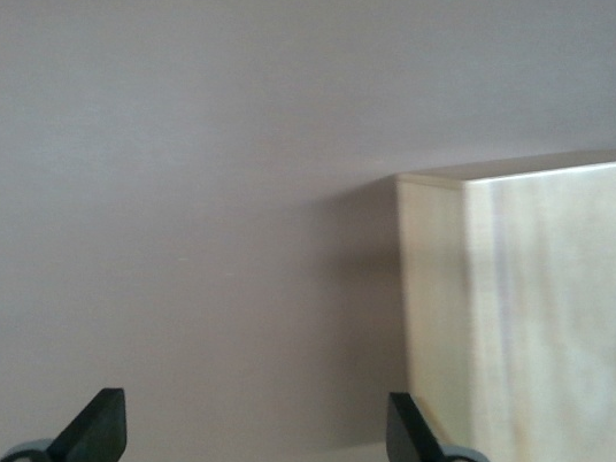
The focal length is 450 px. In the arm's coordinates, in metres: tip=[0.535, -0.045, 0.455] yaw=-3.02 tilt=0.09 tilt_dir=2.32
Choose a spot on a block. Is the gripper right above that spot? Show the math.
Block: pixel (525, 251)
Spot straight below the gripper: (260, 242)
Gap right in the image: about 0.253 m
Gap up in the image: about 0.015 m (measured in the arm's xy plane; from this camera angle, the point appears below the landing spot)
Image right, in the arm's axes = (cos(yaw), sin(yaw)) = (cos(-3.02), sin(-3.02)) = (-0.993, -0.121)
Image up, in the arm's axes = (-sin(yaw), cos(yaw)) = (0.121, -0.993)
Move = gap right * image right + gap up * image up = 0.253 * (-0.993, -0.121) + 0.015 * (0.121, -0.993) = (-0.249, -0.046) m
Target = tip + move = (0.535, -0.045) + (-0.249, -0.046) = (0.286, -0.091) m
Length of the move = sqrt((-0.249)^2 + (-0.046)^2) = 0.253 m
Lined up (within 0.02 m)? 0.253 >= 0.02, so no
